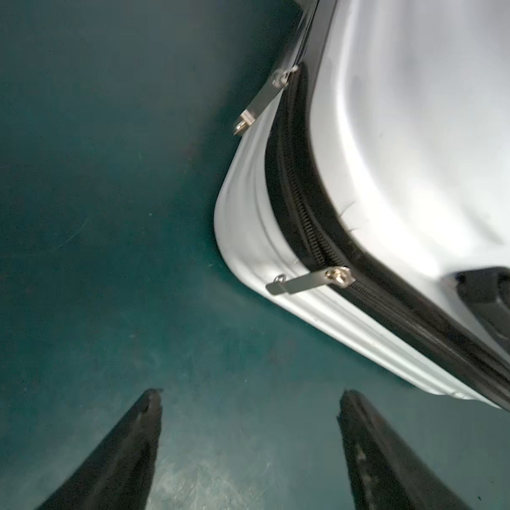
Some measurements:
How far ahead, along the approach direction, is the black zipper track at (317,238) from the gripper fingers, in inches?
For the fingertips to be even with the black zipper track at (317,238), the arm must advance 3.1in.
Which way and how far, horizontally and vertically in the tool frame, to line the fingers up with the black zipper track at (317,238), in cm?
To line the gripper up with the black zipper track at (317,238) in its own frame, it should move 3.4cm right and 2.4cm up.
